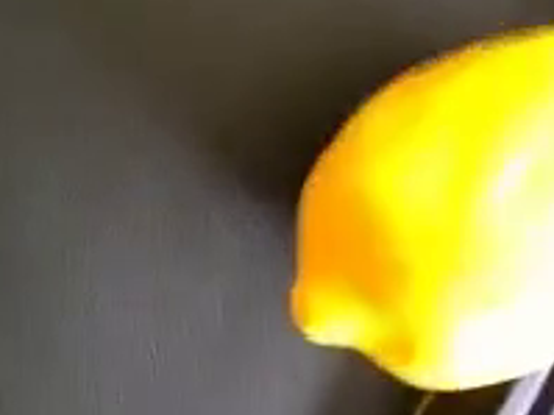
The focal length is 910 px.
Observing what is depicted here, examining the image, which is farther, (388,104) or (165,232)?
(165,232)

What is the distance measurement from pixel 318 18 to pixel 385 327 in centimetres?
6.6

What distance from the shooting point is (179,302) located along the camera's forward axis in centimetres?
18.0

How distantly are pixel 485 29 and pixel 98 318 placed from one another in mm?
98

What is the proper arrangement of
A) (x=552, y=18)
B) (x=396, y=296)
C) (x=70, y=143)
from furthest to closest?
1. (x=552, y=18)
2. (x=70, y=143)
3. (x=396, y=296)

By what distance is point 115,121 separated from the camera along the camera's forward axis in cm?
16.9

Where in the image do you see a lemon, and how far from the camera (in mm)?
(502, 207), 140 mm

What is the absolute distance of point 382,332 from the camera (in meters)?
0.146

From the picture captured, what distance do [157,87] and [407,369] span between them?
2.71 inches

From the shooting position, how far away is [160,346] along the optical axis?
0.181 metres

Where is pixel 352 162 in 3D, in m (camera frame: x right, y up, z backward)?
(0.012, 0.007, -0.147)

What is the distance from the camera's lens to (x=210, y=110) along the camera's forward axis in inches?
6.90

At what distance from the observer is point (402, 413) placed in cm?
20.3

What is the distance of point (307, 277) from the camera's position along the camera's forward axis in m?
0.151

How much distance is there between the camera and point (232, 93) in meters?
0.176

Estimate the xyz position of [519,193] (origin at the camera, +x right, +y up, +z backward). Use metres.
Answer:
(0.036, 0.002, -0.140)

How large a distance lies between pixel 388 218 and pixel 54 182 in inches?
2.50

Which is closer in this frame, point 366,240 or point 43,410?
point 366,240
